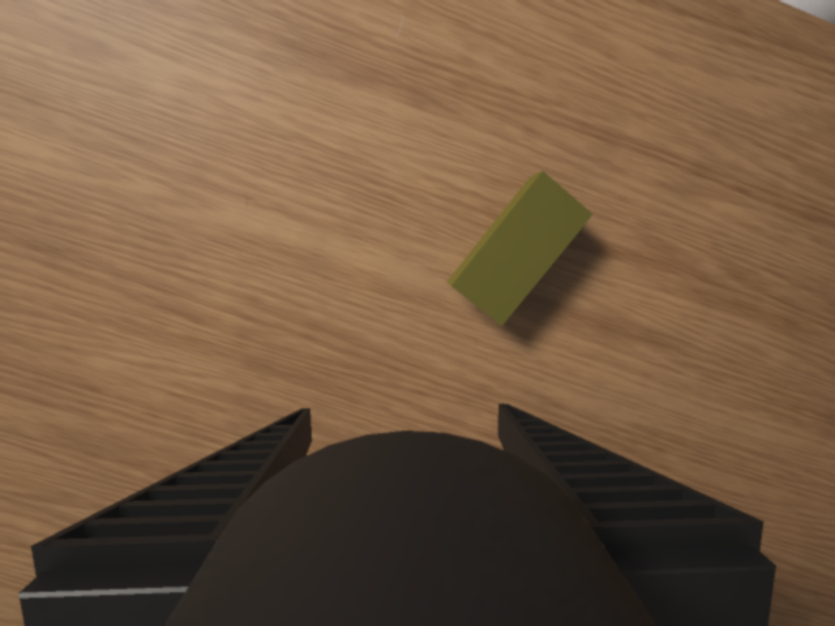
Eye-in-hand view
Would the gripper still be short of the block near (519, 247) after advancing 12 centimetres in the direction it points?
no
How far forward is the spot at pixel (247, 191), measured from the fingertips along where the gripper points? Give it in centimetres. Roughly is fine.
10 centimetres
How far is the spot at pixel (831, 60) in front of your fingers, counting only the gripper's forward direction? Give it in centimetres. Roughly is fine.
10 centimetres
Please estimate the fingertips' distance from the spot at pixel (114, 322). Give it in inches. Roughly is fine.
8 inches
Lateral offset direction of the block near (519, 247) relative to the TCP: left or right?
right
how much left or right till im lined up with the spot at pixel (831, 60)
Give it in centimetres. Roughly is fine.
right 24 centimetres
